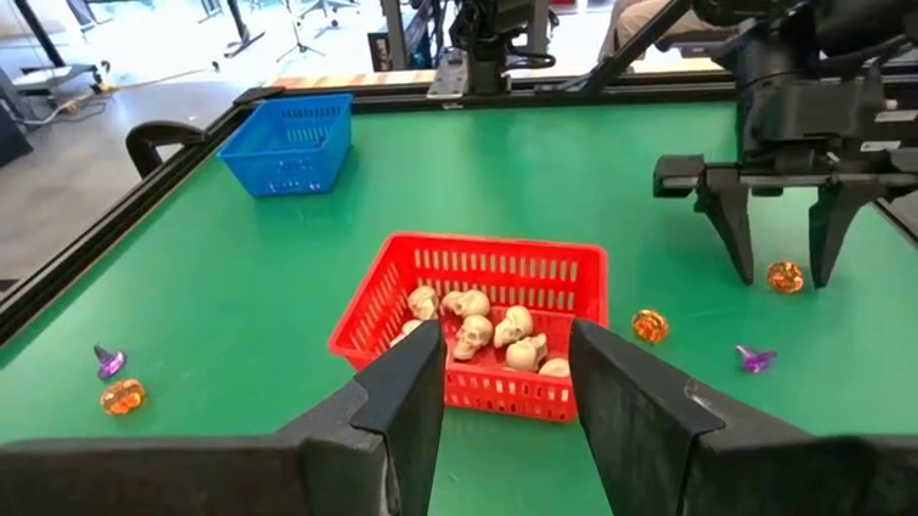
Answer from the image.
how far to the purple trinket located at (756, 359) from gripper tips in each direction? 17.2 centimeters to the right, 10.0 centimeters down and 15.4 centimeters forward.
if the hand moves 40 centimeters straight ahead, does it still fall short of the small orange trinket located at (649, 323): No.
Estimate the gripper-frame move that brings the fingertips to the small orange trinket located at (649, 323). It's 11.3 centimeters to the right, 8.9 centimeters down and 18.2 centimeters forward.
